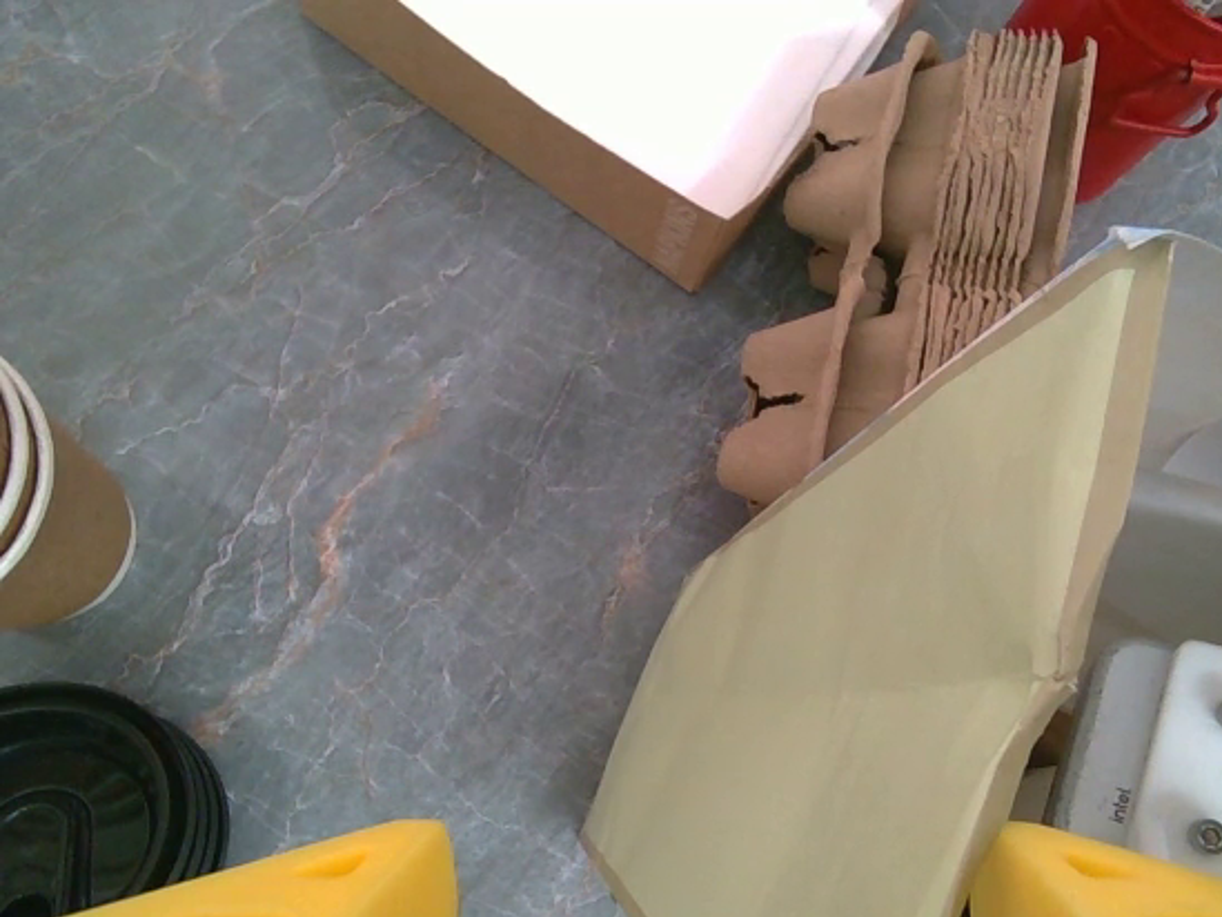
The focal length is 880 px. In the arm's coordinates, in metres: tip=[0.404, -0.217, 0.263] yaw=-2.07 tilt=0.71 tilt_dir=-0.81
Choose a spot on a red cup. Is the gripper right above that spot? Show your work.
Red cup: at (1158, 56)
Spot straight below the gripper: (554, 768)
Error right in the image ≈ 0.211 m
Error up in the image ≈ 0.262 m
Image right, in the arm's axes = (cos(yaw), sin(yaw)) = (cos(-2.07), sin(-2.07)) = (-0.479, -0.878)
Image up, in the arm's axes = (-sin(yaw), cos(yaw)) = (0.878, -0.479)
Move = error right · image right + error up · image up = 0.211 · (-0.479, -0.878) + 0.262 · (0.878, -0.479) = (0.129, -0.311) m
Target = tip + move = (0.404, -0.217) + (0.129, -0.311) = (0.533, -0.528) m
Distance to move = √(0.129² + (-0.311)²) = 0.337 m
Lined up (within 0.02 m)? 0.337 ≥ 0.02, so no
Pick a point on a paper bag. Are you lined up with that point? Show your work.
Paper bag: at (869, 713)
Spot straight below the gripper: (554, 768)
Error right in the image ≈ 0.028 m
Error up in the image ≈ 0.016 m
Image right, in the arm's axes = (cos(yaw), sin(yaw)) = (cos(-2.07), sin(-2.07)) = (-0.479, -0.878)
Image up, in the arm's axes = (-sin(yaw), cos(yaw)) = (0.878, -0.479)
Move = error right · image right + error up · image up = 0.028 · (-0.479, -0.878) + 0.016 · (0.878, -0.479) = (0.001, -0.032) m
Target = tip + move = (0.404, -0.217) + (0.001, -0.032) = (0.405, -0.249) m
Distance to move = √(0.001² + (-0.032)²) = 0.032 m
Lined up (within 0.02 m)? 0.032 ≥ 0.02, so no
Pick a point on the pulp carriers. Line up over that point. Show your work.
Pulp carriers: at (935, 245)
Spot straight below the gripper: (554, 768)
Error right in the image ≈ 0.120 m
Error up in the image ≈ 0.178 m
Image right, in the arm's axes = (cos(yaw), sin(yaw)) = (cos(-2.07), sin(-2.07)) = (-0.479, -0.878)
Image up, in the arm's axes = (-sin(yaw), cos(yaw)) = (0.878, -0.479)
Move = error right · image right + error up · image up = 0.120 · (-0.479, -0.878) + 0.178 · (0.878, -0.479) = (0.099, -0.191) m
Target = tip + move = (0.404, -0.217) + (0.099, -0.191) = (0.503, -0.408) m
Distance to move = √(0.099² + (-0.191)²) = 0.215 m
Lined up to begin with (within 0.02 m)? 0.215 ≥ 0.02, so no
